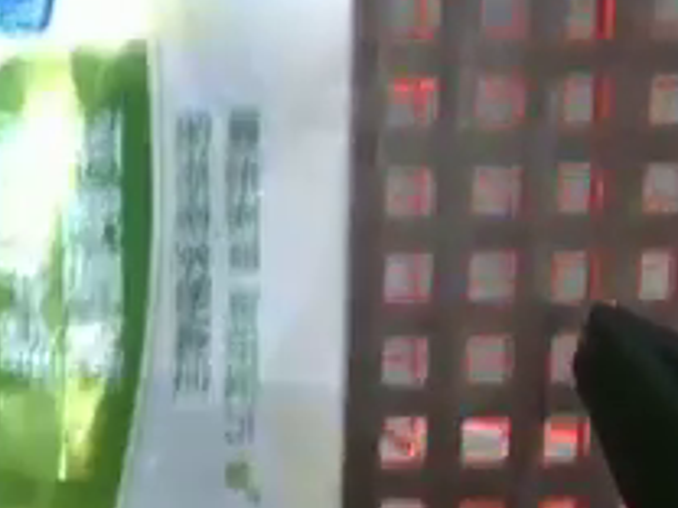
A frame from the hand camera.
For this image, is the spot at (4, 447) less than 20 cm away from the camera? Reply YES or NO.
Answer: YES
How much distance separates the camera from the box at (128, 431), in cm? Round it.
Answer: Roughly 9 cm.
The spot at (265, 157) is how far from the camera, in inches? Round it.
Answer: 3 in or so.
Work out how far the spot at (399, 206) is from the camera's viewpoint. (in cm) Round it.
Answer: 15 cm, roughly.
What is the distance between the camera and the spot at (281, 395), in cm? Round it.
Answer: It's roughly 9 cm from the lens.
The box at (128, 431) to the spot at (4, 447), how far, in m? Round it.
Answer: Best guess: 0.01 m.
